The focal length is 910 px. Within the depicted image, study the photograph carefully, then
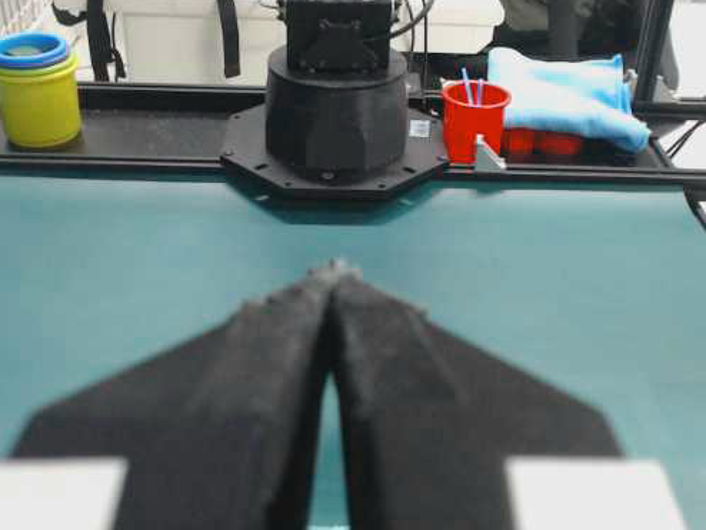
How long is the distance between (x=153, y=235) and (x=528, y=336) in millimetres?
303

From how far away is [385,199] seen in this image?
762 millimetres

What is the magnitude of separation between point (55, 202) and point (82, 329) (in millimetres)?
196

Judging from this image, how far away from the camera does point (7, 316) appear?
0.615 meters

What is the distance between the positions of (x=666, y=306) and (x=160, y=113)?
1.763 ft

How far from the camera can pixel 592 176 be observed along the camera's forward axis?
81.8 cm

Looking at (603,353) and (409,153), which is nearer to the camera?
(603,353)

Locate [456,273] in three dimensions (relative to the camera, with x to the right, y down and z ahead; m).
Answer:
(0.077, 0.006, 0.682)

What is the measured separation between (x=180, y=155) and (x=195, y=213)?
0.119 meters

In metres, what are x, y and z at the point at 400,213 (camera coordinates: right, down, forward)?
(0.040, -0.043, 0.760)

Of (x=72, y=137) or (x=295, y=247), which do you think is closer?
(x=295, y=247)

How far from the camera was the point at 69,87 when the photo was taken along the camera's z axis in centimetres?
82.9

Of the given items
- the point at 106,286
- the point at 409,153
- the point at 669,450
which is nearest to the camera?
the point at 669,450

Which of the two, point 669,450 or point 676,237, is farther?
point 676,237

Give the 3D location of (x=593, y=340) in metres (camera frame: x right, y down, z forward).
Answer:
(0.161, 0.051, 0.614)

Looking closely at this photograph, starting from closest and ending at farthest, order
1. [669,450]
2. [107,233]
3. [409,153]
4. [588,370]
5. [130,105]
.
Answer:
[669,450] < [588,370] < [107,233] < [409,153] < [130,105]

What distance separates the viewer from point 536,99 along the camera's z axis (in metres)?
0.868

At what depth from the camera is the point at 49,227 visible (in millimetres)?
722

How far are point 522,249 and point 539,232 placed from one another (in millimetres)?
36

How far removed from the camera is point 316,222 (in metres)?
0.742

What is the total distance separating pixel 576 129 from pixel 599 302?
249 mm

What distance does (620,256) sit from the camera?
0.712 metres

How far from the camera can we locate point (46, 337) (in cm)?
59.5
